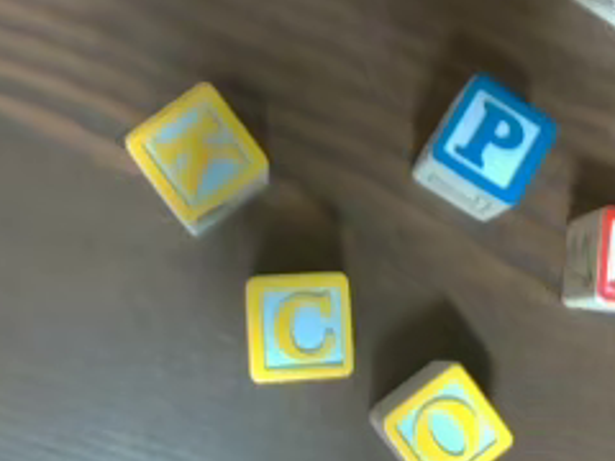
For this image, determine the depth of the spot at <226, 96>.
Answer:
277 millimeters
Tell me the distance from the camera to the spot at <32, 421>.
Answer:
259 millimeters
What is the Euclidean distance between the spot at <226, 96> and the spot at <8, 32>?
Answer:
70 millimeters
